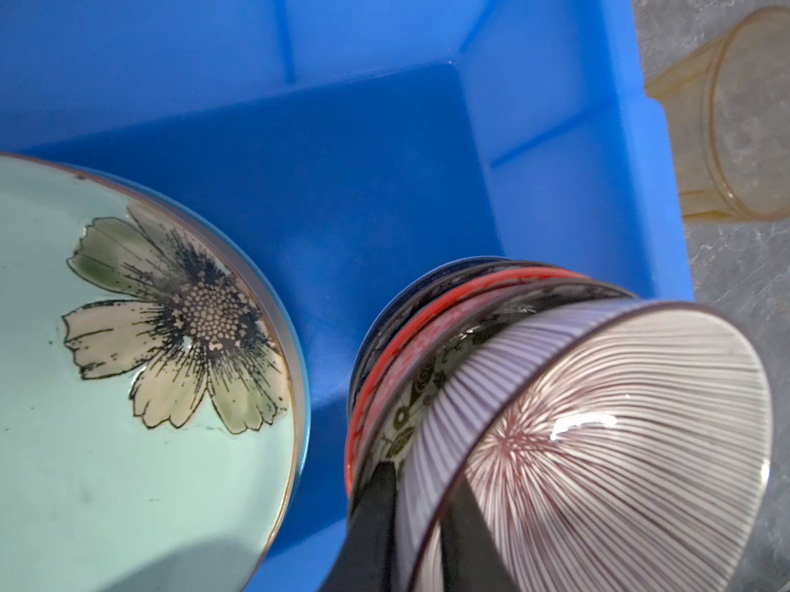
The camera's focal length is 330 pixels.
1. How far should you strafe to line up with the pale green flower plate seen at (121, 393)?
Left by 11.8 centimetres
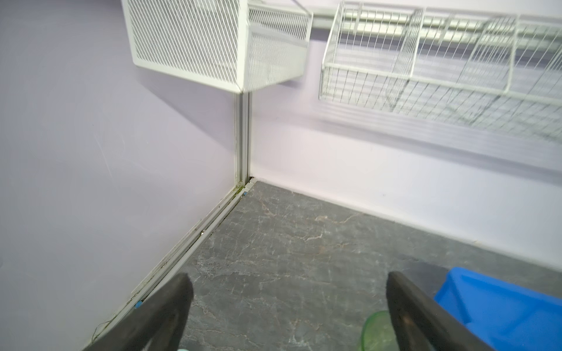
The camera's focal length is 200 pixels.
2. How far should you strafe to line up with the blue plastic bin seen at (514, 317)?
Right by 33.2 centimetres
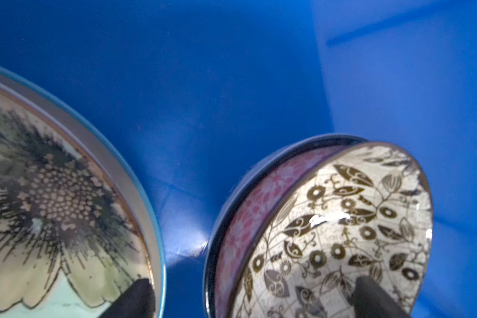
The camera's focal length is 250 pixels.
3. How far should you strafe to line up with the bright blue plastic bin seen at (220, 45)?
Left by 1.4 centimetres
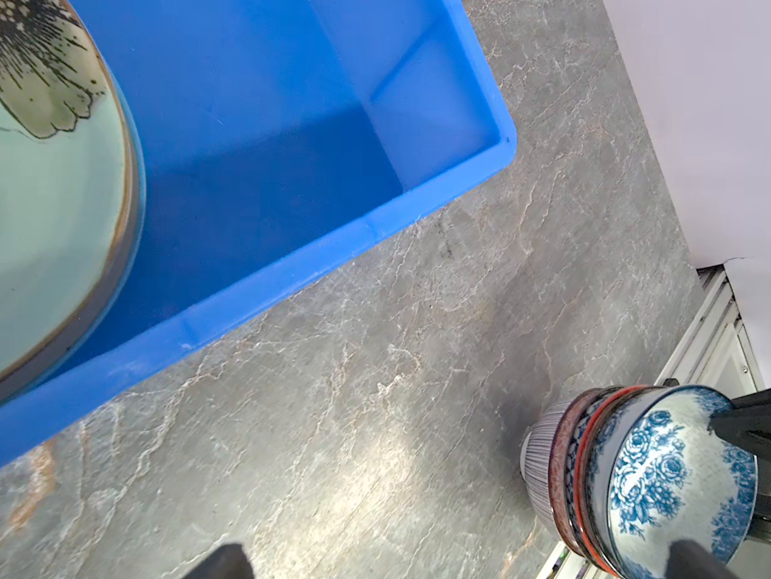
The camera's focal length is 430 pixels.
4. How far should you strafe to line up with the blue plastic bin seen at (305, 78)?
Left by 8.4 centimetres
